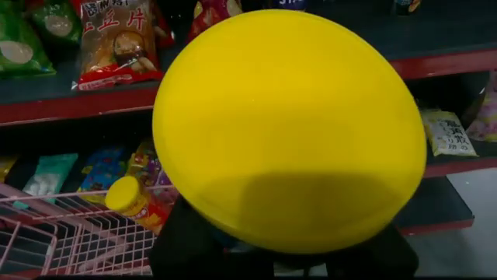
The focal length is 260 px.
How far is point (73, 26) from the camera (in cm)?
60.3
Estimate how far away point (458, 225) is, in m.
1.102
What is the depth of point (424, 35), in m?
0.540
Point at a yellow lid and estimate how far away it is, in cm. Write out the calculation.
Pixel: (123, 193)
Endpoints: (110, 208), (135, 178)
Size in pixels = sqrt((135 - 110)^2 + (208 - 178)^2) = 39 px
Physical size ≈ 6.7 cm
Distance = focal length * physical size / size in pixels = 260 * 6.7 / 39 = 44.7 cm
